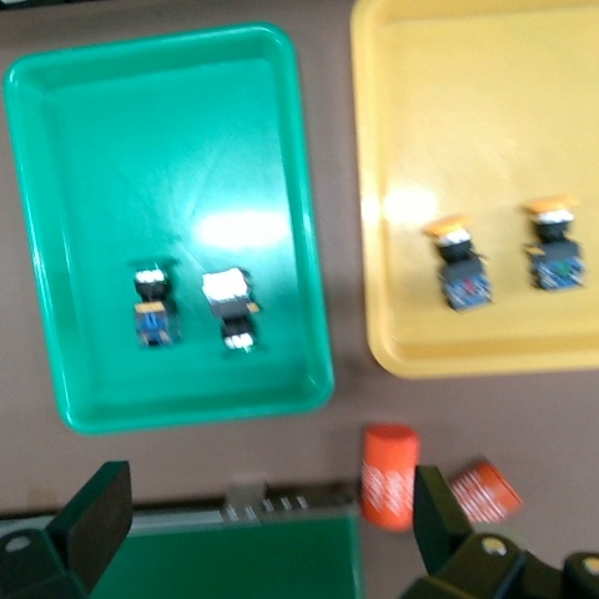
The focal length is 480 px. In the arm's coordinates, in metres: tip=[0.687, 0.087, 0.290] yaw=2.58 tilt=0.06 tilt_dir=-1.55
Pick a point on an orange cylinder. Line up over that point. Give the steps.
Orange cylinder: pixel (389, 443)
Spot straight below the gripper: (304, 344)
Offset right in the picture ≈ 0.076 m
Offset up in the picture ≈ -0.086 m
Picture right, in the arm's axes = (cos(yaw), sin(yaw)) = (cos(2.58), sin(2.58)) = (-0.846, 0.533)
Picture up, in the arm's axes = (-sin(yaw), cos(yaw)) = (-0.533, -0.846)
Move = offset right · picture right + offset up · picture up = 0.076 · (-0.846, 0.533) + (-0.086) · (-0.533, -0.846) = (-0.018, 0.113) m
Goal = tip + move = (0.687, 0.087) + (-0.018, 0.113) = (0.669, 0.200) m
Length of the move = √((-0.018)² + 0.113²) = 0.114 m
Lined up before moving (within 0.02 m)? 0.114 ≥ 0.02, so no
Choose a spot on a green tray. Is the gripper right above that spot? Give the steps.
Green tray: pixel (160, 146)
Spot straight below the gripper: (304, 344)
Offset right in the picture ≈ -0.127 m
Offset up in the picture ≈ 0.183 m
Picture right, in the arm's axes = (cos(yaw), sin(yaw)) = (cos(2.58), sin(2.58)) = (-0.846, 0.533)
Picture up, in the arm's axes = (-sin(yaw), cos(yaw)) = (-0.533, -0.846)
Move = offset right · picture right + offset up · picture up = -0.127 · (-0.846, 0.533) + 0.183 · (-0.533, -0.846) = (0.010, -0.223) m
Goal = tip + move = (0.687, 0.087) + (0.010, -0.223) = (0.697, -0.136) m
Length of the move = √(0.010² + (-0.223)²) = 0.223 m
Lined up (within 0.02 m)? 0.223 ≥ 0.02, so no
